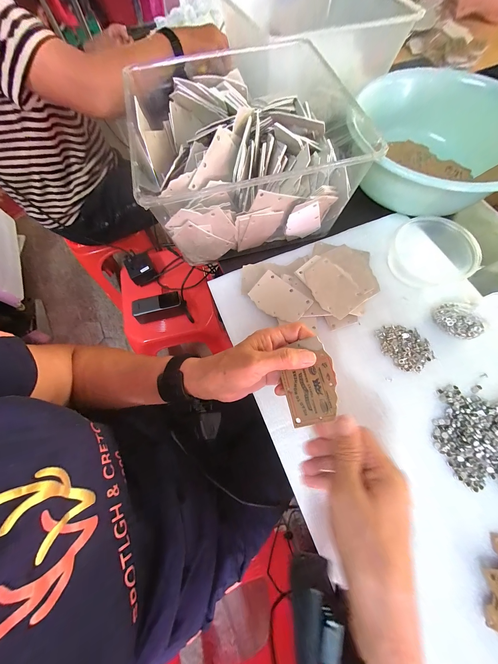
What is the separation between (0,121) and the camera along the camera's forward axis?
504mm

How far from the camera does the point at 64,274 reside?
57.68 inches

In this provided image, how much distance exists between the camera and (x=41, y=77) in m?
0.401

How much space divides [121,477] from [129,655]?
11.5 centimetres

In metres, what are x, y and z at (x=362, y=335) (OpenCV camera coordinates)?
(0.164, 0.004, 0.328)

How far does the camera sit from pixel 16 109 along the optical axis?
0.493 m

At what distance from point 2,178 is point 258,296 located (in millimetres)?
776

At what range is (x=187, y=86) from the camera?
1.123 feet

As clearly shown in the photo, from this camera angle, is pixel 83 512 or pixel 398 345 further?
pixel 398 345

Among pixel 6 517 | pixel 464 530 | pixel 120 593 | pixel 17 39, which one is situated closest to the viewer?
pixel 6 517

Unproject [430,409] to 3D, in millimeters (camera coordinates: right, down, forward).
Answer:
(231, 98, 289)

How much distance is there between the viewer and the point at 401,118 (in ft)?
1.403

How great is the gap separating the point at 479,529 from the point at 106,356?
1.570ft

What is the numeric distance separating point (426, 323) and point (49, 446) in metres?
0.457

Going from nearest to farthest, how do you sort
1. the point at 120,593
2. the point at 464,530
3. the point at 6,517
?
the point at 6,517 → the point at 120,593 → the point at 464,530

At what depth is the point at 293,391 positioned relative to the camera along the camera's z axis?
240mm

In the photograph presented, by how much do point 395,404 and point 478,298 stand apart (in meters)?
0.179

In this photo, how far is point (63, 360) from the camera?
0.286 m

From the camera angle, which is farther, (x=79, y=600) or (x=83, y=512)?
(x=83, y=512)

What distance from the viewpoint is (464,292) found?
0.312 meters

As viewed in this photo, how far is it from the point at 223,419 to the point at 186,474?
0.462 feet

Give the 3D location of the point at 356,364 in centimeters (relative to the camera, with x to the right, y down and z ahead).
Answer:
(14.9, 4.5, 31.7)

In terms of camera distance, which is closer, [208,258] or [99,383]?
[99,383]
